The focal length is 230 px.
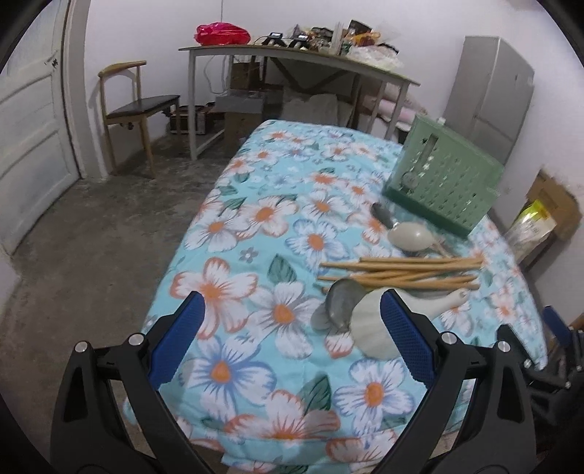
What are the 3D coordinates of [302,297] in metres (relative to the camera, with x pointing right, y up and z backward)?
(0.008, -0.056, -0.188)

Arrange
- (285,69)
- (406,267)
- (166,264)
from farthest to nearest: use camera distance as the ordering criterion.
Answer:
(285,69), (166,264), (406,267)

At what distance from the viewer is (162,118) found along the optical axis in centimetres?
146.5

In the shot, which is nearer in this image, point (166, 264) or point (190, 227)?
point (190, 227)

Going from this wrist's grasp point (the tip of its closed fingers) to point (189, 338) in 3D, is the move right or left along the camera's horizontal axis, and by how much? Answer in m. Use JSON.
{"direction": "left", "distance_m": 0.048}

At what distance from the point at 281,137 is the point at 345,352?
0.42m

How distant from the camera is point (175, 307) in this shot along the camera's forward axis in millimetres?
165

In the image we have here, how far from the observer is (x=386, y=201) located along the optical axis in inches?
12.48

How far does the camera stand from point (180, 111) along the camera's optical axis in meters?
1.52

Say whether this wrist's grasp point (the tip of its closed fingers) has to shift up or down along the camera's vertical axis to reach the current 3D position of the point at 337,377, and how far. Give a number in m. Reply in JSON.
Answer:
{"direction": "down", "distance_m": 0.077}

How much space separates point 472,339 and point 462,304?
0.05 metres

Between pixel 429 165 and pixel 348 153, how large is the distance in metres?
0.17

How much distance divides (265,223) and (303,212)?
0.05 metres

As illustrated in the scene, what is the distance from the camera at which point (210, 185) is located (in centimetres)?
113.1

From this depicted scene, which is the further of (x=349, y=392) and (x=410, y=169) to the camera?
(x=410, y=169)

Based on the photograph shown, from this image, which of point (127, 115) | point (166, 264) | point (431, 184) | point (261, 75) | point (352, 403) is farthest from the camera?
point (261, 75)

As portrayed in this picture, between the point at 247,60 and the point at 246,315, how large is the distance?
6.433 feet

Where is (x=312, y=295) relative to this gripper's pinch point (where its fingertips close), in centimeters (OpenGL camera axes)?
(1.7, -2.1, -6.2)

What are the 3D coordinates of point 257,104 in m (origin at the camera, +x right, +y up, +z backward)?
(-0.207, 0.745, -1.144)

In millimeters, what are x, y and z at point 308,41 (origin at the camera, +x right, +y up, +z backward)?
(94, 1219, -1042)

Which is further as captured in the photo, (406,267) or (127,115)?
(127,115)

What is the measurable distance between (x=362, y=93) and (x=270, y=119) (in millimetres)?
920

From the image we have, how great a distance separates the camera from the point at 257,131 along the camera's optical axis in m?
0.48

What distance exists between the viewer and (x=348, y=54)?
90.3 centimetres

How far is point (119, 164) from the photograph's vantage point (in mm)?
1141

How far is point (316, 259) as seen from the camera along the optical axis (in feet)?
0.72

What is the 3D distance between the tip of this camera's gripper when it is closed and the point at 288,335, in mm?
57
